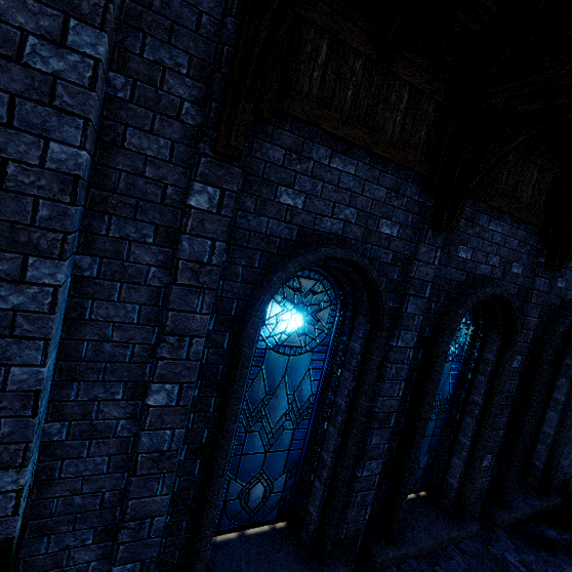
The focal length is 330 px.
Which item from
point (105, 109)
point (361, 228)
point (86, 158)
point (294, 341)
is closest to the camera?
point (86, 158)

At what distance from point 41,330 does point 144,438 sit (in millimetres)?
1531

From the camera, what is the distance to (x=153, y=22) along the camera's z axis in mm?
2605

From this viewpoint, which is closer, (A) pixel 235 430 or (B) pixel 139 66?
(B) pixel 139 66

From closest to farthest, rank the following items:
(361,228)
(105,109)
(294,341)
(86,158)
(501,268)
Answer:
1. (86,158)
2. (105,109)
3. (361,228)
4. (294,341)
5. (501,268)

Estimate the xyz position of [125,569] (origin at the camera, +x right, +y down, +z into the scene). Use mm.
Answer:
(-1626, 2870, 3501)

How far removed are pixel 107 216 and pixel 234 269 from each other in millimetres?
1217

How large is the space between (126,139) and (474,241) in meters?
4.74

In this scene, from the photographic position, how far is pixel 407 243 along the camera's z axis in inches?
170

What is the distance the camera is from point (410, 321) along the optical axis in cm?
455

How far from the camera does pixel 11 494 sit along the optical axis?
2.50 m

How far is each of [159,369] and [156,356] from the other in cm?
13

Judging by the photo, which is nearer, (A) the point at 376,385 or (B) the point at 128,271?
(B) the point at 128,271

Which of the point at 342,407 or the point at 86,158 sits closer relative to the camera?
the point at 86,158

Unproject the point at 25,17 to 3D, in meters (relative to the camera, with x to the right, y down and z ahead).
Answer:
(-1.57, -1.62, 1.93)

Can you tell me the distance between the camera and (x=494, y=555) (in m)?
6.17

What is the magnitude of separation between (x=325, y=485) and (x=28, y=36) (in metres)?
5.33

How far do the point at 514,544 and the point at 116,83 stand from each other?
31.7ft

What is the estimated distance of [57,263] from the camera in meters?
2.29

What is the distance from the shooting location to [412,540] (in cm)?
526

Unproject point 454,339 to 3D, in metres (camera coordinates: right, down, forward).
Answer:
(2.99, 0.94, 5.79)

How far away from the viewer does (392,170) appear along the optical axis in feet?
13.0

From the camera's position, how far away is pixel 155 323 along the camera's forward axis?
3.15 m
